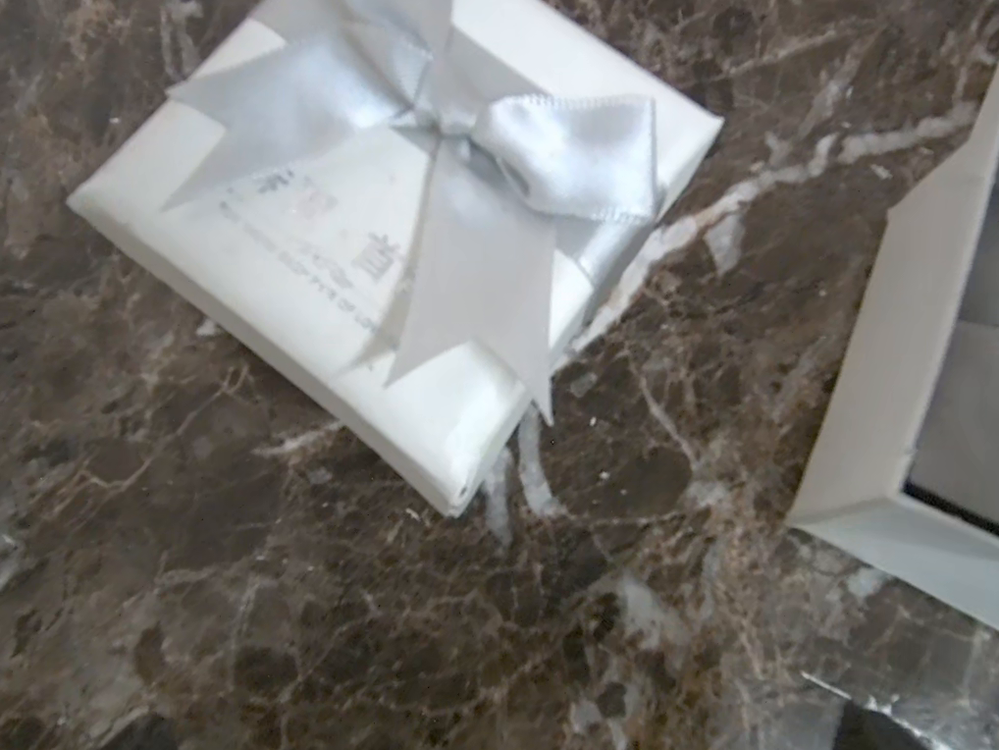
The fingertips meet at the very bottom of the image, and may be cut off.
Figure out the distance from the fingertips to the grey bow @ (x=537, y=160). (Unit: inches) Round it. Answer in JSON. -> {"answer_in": 3}
